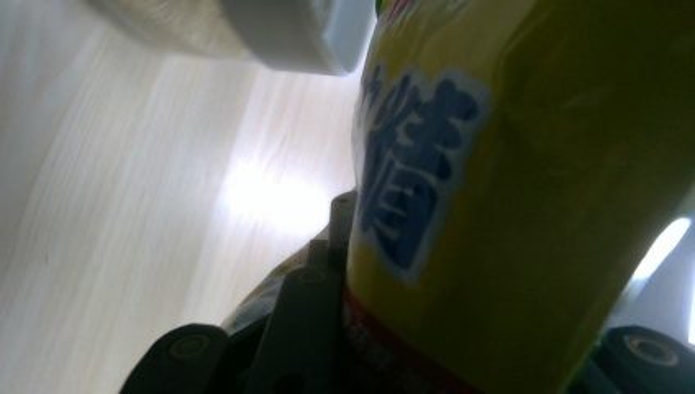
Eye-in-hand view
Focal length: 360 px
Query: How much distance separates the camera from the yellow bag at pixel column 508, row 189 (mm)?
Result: 51 millimeters
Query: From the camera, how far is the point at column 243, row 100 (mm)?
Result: 273 millimeters
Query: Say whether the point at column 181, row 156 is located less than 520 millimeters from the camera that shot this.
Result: yes
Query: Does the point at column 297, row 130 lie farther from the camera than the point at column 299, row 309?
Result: yes
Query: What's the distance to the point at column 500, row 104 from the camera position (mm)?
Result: 50 millimeters
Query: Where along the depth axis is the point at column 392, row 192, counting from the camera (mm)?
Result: 61 millimeters
